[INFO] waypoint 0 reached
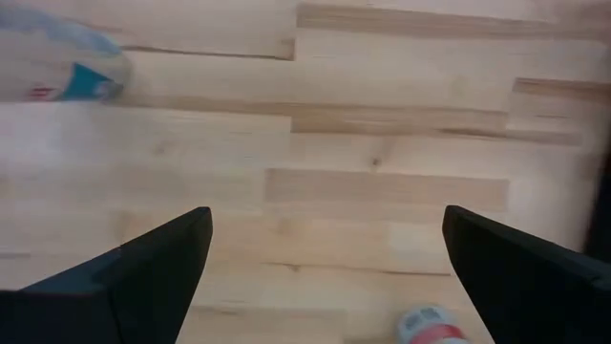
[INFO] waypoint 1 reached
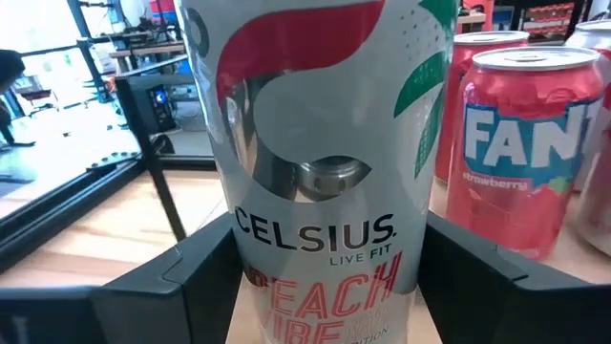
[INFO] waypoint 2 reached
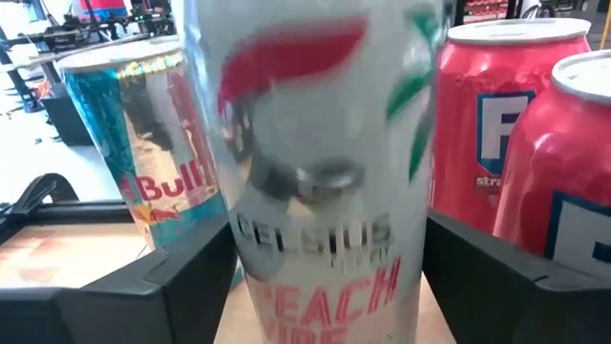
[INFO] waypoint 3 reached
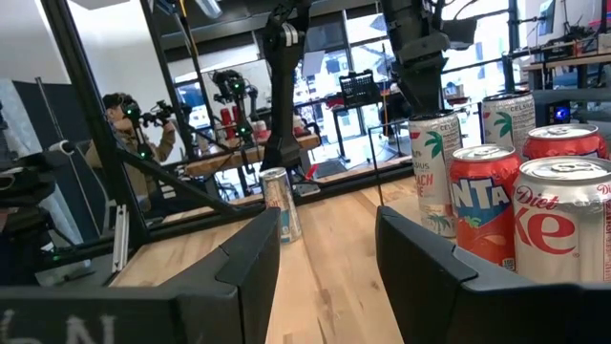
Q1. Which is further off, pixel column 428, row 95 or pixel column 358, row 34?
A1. Pixel column 358, row 34

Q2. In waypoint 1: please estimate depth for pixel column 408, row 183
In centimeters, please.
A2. 6.6 centimetres

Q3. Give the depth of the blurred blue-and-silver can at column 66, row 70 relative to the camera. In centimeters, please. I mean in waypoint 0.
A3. 24.1 centimetres

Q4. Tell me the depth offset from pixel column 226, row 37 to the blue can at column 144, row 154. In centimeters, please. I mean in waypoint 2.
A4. 7.9 centimetres

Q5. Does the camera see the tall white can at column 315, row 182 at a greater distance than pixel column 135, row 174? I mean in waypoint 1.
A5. No

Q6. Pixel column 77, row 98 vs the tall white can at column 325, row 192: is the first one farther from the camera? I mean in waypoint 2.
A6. Yes

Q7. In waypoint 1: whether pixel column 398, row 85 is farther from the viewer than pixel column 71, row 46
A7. No

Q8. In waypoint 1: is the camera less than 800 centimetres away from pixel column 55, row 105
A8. Yes

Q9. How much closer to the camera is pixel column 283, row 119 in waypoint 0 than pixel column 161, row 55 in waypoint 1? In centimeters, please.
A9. 297.9 centimetres

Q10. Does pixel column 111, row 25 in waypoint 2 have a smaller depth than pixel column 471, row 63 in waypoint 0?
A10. No

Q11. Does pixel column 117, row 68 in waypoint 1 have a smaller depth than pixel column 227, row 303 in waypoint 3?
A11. No

